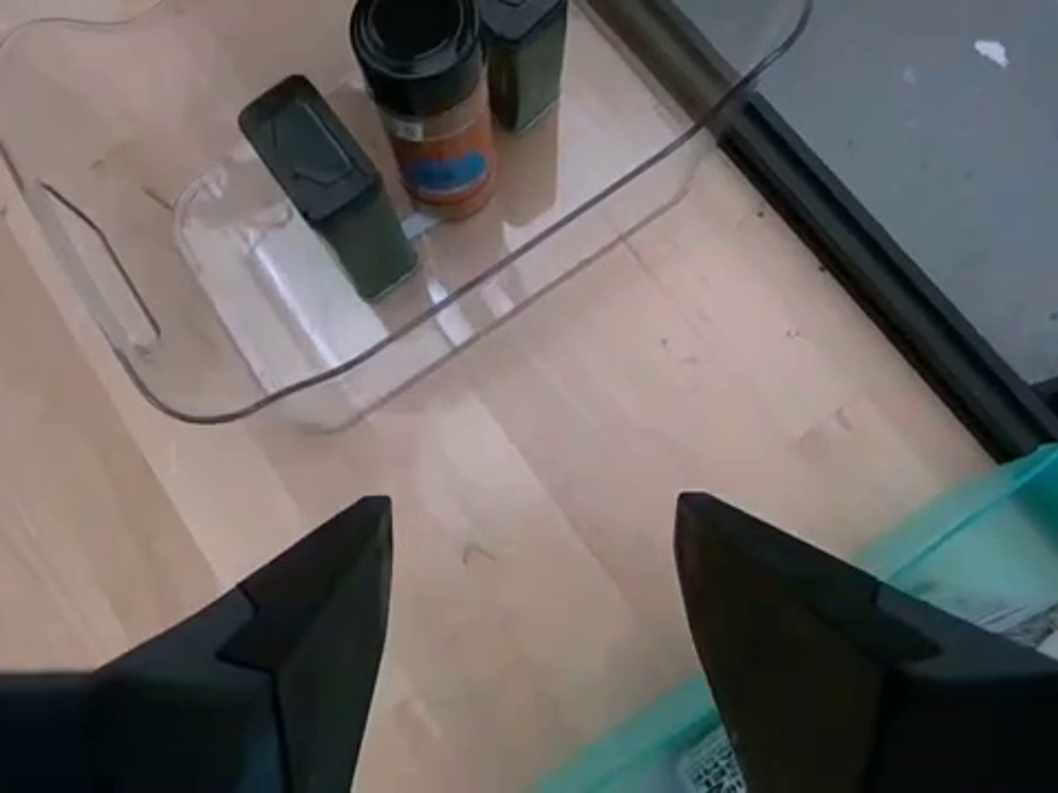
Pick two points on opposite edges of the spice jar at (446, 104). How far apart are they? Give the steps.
Real size ≈ 3.9 cm
Endpoints: (379, 112), (489, 99)
Apparent size = √((489 − 379)² + (112 − 99)²) = 111 px
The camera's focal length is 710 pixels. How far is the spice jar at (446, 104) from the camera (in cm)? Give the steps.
Distance = focal length × real size / apparent size = 710 × 3.9 / 111 = 24.9 cm
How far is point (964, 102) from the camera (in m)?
1.175
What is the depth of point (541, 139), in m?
0.337
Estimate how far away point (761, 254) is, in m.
0.319
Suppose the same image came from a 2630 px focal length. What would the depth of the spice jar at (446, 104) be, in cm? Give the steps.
Distance = focal length × real size / apparent size = 2630 × 3.9 / 111 = 92.4 cm
